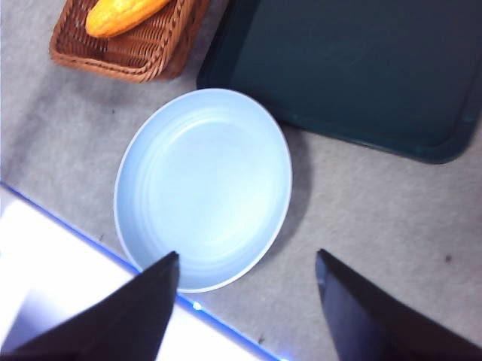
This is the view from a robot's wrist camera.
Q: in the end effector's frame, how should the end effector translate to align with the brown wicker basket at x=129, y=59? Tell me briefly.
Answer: 5.7 inches left and 2.3 inches up in the gripper's frame.
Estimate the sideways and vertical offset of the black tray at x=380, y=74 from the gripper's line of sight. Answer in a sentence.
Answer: The offset is 4.5 inches right and 2.0 inches up.
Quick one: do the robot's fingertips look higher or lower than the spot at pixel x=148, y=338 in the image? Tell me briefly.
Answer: In the image, the robot's fingertips appear higher than the spot at pixel x=148, y=338.
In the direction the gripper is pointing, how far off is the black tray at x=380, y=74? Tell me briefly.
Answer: 7.9 inches.
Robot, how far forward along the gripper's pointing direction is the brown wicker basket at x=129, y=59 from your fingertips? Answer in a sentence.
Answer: That'd be 13.3 inches.
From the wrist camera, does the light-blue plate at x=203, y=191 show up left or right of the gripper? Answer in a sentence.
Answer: I'm going with left.
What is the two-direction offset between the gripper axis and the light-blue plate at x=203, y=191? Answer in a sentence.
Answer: In the gripper's frame, pointing the fingers straight at the light-blue plate at x=203, y=191 calls for a shift of 1.8 inches left and 2.6 inches down.
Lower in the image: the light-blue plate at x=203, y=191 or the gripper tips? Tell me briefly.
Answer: In the image, the gripper tips appear lower than the light-blue plate at x=203, y=191.
